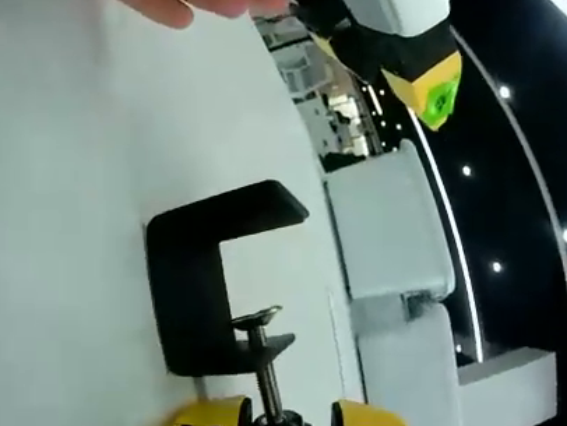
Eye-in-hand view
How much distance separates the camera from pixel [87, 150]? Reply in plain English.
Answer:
8.2 cm.
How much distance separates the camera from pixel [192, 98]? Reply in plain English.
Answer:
17.0 cm.
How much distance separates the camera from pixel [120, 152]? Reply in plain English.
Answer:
9.9 cm.
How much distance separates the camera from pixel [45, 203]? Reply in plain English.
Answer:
6.2 cm.
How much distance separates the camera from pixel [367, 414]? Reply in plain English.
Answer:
7.8 cm.
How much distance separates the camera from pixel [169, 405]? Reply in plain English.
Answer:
8.2 cm.
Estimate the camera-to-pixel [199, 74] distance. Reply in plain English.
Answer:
Around 18.8 cm.
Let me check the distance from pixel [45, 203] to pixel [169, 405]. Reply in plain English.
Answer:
Approximately 7.8 cm.
